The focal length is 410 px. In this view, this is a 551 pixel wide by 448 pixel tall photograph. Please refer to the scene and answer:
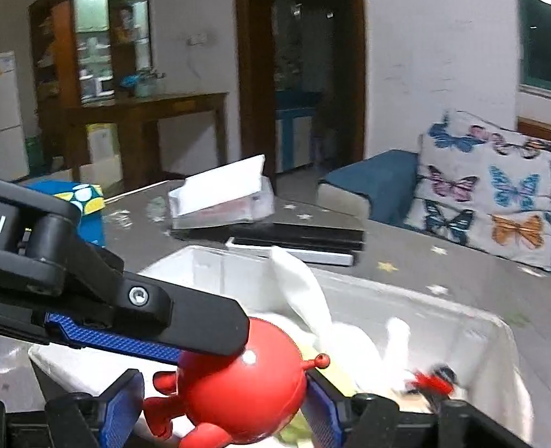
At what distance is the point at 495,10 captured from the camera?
152.9 centimetres

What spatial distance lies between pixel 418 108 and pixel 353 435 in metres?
2.099

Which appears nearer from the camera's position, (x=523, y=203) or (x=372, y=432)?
(x=372, y=432)

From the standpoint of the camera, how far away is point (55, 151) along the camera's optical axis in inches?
151.30

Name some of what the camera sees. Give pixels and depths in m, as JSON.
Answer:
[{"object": "doll", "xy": [429, 382], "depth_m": 0.208}, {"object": "box", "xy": [439, 305], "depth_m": 0.291}, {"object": "butterfly cushion", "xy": [494, 190], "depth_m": 1.413}]

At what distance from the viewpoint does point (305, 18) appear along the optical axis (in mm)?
3773

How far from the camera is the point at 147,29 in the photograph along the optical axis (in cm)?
283.8

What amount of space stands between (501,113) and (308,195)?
1656 mm

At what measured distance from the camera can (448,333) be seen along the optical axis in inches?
11.39

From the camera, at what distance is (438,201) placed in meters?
1.514

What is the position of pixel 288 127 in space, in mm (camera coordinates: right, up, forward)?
(125, 821, 3389)

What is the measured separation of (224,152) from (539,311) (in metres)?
2.529

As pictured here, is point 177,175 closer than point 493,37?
No

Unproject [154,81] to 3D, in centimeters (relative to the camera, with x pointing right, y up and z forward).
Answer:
(-79.9, 100.6, 260.1)

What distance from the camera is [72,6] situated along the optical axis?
139.71 inches

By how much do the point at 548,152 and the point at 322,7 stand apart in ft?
9.870

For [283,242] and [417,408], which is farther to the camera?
[283,242]

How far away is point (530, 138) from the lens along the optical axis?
4.706 ft
